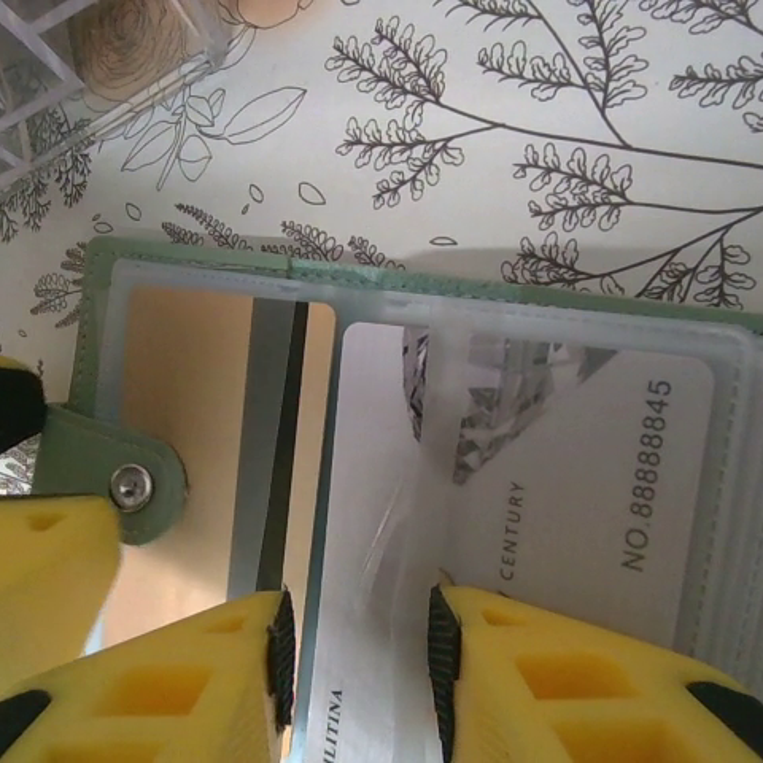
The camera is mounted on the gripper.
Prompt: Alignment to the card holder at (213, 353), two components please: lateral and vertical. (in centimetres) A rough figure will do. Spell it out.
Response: left: three centimetres; up: two centimetres

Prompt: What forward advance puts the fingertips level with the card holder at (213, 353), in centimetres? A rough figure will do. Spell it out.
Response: four centimetres

